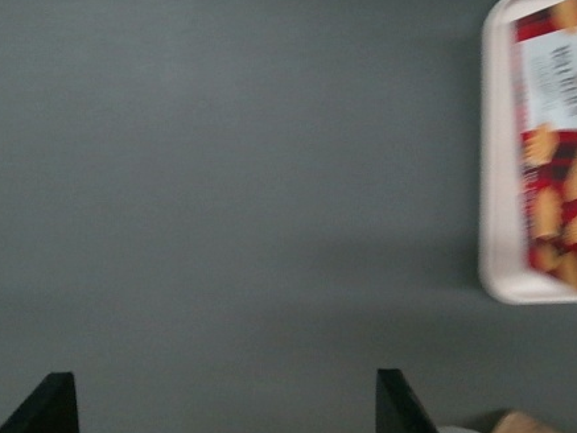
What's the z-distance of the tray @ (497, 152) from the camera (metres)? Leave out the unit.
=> 0.448
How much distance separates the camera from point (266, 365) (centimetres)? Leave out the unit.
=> 48.7
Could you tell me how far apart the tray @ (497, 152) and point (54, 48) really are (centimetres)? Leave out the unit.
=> 39.4
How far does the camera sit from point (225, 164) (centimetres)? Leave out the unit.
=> 45.3
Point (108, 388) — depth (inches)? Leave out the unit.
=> 19.4
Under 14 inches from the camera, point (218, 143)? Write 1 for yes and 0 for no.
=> 0
